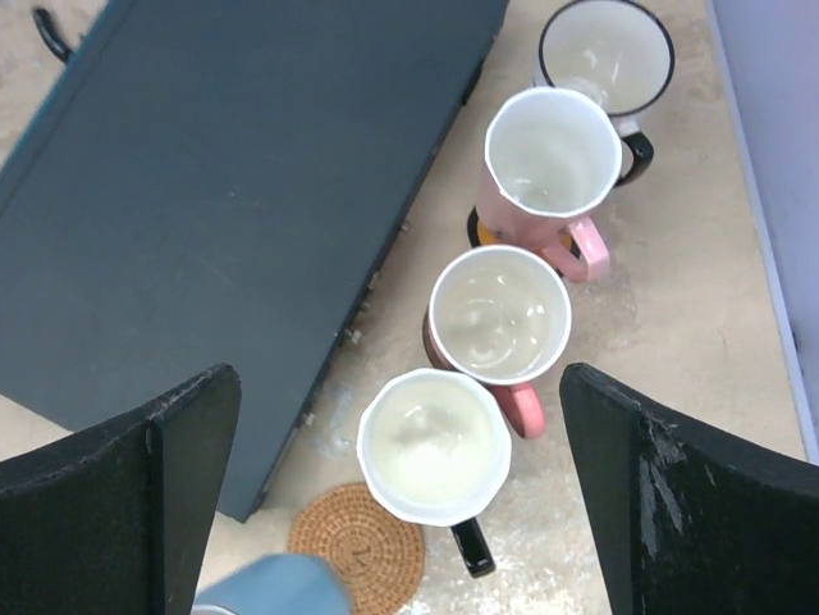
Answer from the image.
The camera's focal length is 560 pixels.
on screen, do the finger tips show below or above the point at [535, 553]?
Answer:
The finger tips appear above the point at [535, 553] in the picture.
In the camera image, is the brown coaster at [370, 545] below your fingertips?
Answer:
Yes.
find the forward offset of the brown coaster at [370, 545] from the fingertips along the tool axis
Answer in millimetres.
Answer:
39 millimetres along the approach axis.
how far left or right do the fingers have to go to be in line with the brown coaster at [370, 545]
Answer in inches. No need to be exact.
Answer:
1 inch left, roughly.
